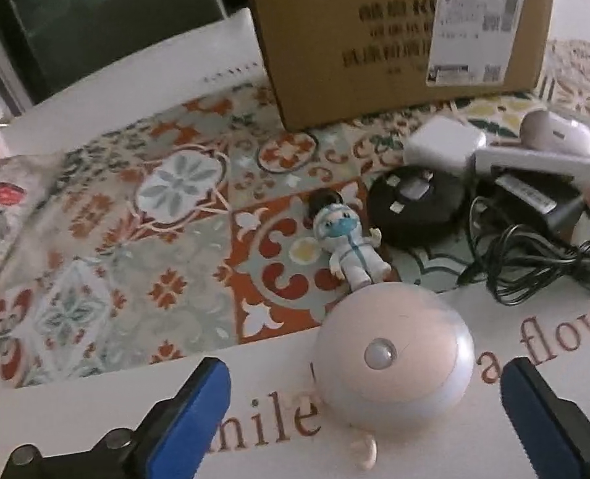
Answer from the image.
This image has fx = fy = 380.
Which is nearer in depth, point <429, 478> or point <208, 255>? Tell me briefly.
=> Between point <429, 478> and point <208, 255>, the one that comes first in depth is point <429, 478>.
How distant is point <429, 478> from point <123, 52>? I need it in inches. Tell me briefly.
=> The distance of point <123, 52> from point <429, 478> is about 31.2 inches.
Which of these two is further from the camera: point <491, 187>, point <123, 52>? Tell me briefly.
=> Checking point <491, 187> against point <123, 52>, the farther from the camera turns out to be point <123, 52>.
